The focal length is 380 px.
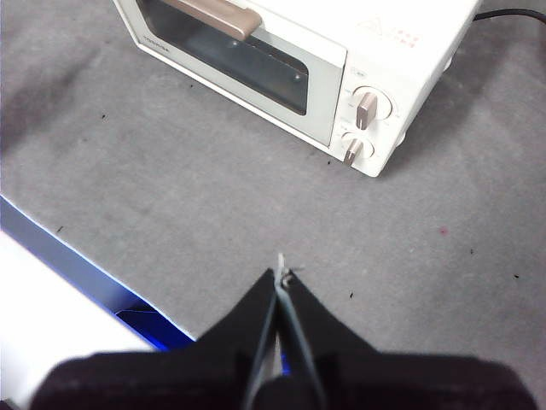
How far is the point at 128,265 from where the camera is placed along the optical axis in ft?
1.452

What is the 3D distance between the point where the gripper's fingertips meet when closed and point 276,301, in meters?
0.026

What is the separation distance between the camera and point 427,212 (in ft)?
1.514

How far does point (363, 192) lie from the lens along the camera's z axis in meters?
0.472

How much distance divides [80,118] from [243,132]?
0.714 feet

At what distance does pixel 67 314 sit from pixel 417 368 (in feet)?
1.518

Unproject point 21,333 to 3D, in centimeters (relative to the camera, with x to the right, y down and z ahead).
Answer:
(-28.2, 14.2, 42.2)

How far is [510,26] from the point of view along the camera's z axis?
1.822 ft

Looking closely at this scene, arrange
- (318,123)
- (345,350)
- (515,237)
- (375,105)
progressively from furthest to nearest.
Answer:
(515,237)
(318,123)
(375,105)
(345,350)

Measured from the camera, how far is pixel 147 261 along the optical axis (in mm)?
444

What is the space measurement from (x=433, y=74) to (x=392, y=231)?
0.665 feet

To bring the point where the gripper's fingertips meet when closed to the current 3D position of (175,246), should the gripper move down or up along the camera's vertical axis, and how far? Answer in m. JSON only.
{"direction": "down", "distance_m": 0.024}

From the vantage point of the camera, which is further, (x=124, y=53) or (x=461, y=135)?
(x=124, y=53)

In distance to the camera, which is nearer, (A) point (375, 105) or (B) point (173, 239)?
(A) point (375, 105)

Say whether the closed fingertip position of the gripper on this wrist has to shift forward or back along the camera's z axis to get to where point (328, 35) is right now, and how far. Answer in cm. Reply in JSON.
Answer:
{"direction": "forward", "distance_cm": 16.5}

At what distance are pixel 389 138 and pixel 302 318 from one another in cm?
30.0

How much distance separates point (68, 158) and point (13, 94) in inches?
5.47

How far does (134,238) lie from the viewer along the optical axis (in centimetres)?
45.3

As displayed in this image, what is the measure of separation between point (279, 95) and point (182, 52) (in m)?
0.139

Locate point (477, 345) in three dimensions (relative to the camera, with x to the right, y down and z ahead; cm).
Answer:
(21.0, 15.1, 41.1)

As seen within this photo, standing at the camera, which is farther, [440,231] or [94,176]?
[94,176]

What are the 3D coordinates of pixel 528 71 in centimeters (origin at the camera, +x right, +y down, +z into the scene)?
(34.1, -18.1, 52.8)

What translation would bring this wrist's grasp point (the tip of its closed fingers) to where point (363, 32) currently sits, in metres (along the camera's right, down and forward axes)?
(0.064, -0.157, 0.162)

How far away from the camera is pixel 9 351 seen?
41.5 cm

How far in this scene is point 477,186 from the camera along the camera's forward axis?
0.471 meters

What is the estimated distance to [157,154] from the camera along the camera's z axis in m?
0.492

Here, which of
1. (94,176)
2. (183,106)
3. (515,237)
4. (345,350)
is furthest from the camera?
(183,106)
